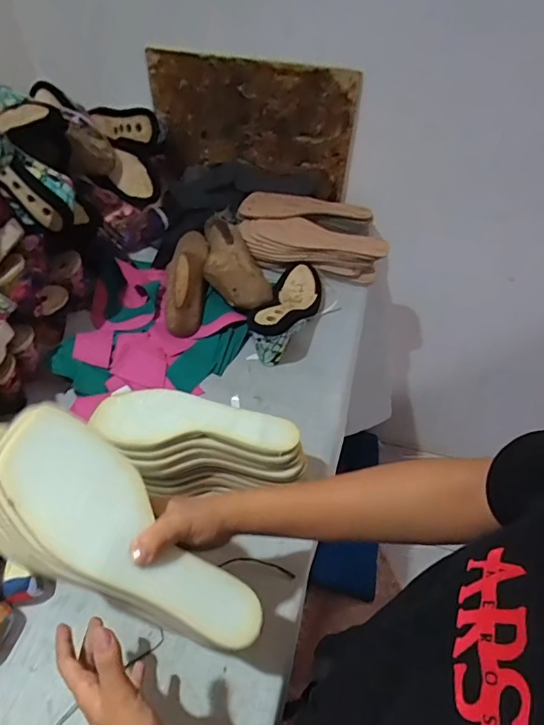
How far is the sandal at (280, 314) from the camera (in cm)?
77.5
